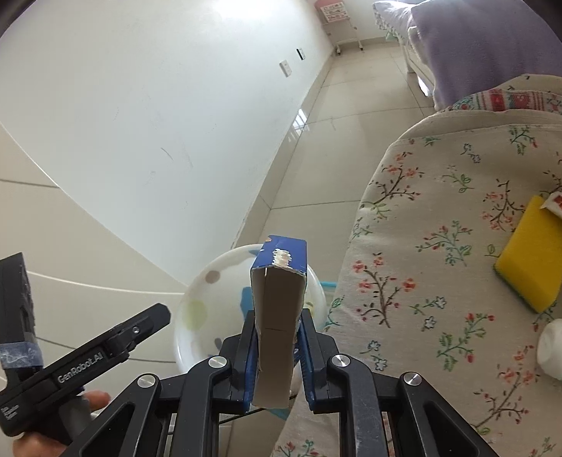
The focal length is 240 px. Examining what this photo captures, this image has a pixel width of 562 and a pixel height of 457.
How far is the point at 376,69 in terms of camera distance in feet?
4.455

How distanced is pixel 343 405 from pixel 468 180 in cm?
22.7

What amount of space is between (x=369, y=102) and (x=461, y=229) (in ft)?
3.770

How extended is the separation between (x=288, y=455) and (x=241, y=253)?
229 mm

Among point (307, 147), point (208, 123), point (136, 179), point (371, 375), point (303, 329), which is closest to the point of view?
point (371, 375)

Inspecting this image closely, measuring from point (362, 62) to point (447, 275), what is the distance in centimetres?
213.5

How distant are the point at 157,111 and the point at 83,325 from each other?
1.553 ft

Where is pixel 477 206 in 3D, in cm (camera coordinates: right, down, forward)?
(18.1, -2.7, 16.3)

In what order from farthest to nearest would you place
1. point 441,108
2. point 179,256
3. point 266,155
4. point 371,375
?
point 266,155 → point 179,256 → point 441,108 → point 371,375

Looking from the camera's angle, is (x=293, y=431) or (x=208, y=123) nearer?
(x=293, y=431)

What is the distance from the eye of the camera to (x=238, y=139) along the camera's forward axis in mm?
713

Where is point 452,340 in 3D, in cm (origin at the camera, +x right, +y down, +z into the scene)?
(12.1, 7.4, 12.0)

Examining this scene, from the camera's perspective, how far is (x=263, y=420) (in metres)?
0.393

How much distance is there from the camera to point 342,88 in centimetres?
131.2

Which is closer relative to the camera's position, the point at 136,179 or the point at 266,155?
the point at 136,179

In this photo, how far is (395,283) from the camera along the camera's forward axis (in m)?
0.166

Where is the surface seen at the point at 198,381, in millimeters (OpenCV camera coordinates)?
(-26, 48, 60)

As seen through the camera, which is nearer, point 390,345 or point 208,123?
point 390,345

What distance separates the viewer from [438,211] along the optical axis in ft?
0.593

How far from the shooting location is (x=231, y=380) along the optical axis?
6.7 centimetres

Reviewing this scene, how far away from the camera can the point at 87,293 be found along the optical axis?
0.763ft

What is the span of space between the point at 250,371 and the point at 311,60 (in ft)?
6.012

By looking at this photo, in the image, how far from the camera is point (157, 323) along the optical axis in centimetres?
14.9
